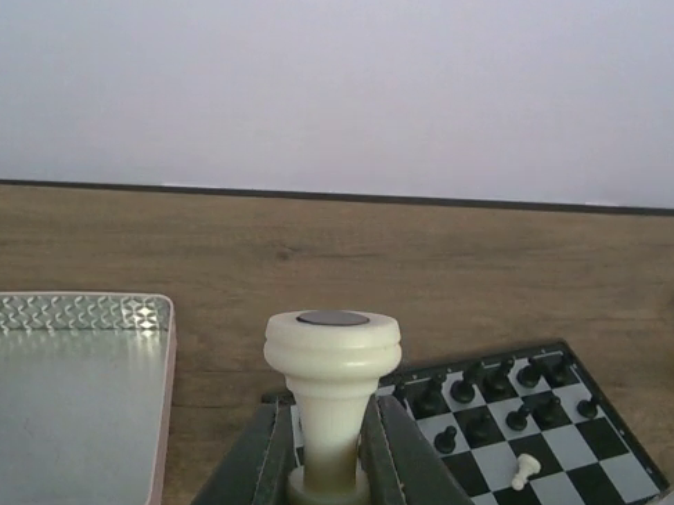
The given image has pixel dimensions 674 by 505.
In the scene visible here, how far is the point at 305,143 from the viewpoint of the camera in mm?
606

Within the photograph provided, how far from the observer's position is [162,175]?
0.61 m

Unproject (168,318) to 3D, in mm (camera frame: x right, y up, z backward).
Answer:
(-138, -54, -441)

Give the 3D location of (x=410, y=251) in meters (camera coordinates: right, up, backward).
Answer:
(0.078, 0.002, -0.582)

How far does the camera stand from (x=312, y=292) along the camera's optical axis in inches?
20.45

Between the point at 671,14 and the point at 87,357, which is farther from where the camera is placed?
the point at 671,14

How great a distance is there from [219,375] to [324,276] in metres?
0.15

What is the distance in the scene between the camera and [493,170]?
666 mm

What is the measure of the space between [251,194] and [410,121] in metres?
0.20

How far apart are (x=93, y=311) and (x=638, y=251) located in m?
0.59

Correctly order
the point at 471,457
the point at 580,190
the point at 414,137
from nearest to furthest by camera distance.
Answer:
1. the point at 471,457
2. the point at 414,137
3. the point at 580,190

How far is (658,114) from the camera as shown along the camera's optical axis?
63.8 cm

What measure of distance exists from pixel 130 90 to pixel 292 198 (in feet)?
0.70

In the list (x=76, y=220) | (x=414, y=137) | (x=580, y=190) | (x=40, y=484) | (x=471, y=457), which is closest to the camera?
(x=40, y=484)

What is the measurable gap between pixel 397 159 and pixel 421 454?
585 millimetres

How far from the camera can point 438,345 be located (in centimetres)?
49.5

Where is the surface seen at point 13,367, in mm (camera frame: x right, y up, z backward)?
(-252, -89, -415)

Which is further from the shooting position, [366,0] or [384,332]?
[366,0]

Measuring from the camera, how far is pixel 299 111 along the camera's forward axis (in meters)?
0.58

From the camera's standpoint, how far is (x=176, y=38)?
50.7cm

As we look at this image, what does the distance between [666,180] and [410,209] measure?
1.181 feet

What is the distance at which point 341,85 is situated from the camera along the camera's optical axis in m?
0.56

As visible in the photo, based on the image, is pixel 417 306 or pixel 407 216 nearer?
pixel 417 306
